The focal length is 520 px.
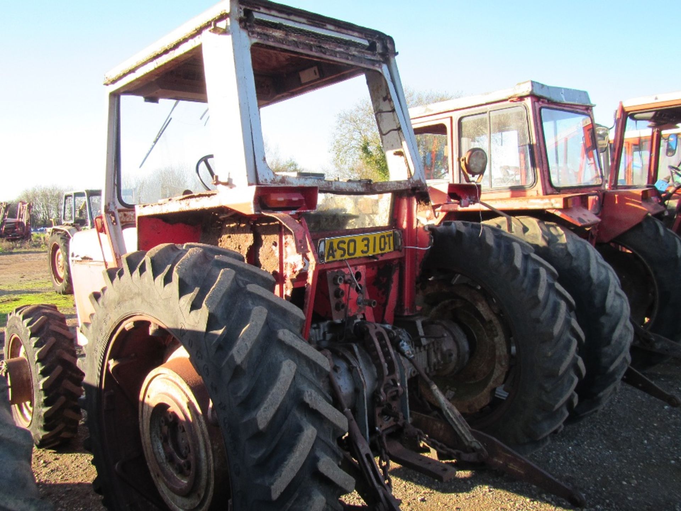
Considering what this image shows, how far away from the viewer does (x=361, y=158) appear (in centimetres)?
916

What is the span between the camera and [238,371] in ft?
5.81

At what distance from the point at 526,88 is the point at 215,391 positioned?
4.45 meters

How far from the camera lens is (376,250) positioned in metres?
2.84

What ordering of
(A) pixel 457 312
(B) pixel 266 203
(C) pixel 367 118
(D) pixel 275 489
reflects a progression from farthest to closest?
(C) pixel 367 118 > (A) pixel 457 312 > (B) pixel 266 203 > (D) pixel 275 489

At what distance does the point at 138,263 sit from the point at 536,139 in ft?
13.6

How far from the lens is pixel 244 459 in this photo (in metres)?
1.74

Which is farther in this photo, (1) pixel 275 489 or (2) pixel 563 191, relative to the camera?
(2) pixel 563 191

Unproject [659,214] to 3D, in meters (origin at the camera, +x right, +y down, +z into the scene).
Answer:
(3.86, -0.50, 6.27)

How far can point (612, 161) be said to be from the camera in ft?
21.9

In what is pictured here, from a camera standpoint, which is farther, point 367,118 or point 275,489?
point 367,118

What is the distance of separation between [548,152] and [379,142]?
2.54 m

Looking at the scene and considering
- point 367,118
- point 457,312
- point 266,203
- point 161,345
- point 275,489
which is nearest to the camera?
point 275,489

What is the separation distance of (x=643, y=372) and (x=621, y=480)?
243 centimetres

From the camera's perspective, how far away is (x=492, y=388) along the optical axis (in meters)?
3.10

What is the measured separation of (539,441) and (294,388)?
5.98 feet

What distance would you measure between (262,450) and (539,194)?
423cm

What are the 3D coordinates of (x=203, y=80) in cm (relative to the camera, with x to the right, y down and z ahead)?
(-90, -114, 338)

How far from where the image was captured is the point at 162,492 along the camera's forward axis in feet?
7.91

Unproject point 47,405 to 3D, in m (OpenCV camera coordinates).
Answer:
(-1.97, 1.01, 3.48)

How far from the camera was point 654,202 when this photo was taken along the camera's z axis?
5.89 m

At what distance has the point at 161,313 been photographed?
204 cm

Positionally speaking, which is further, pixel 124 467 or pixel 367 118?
pixel 367 118
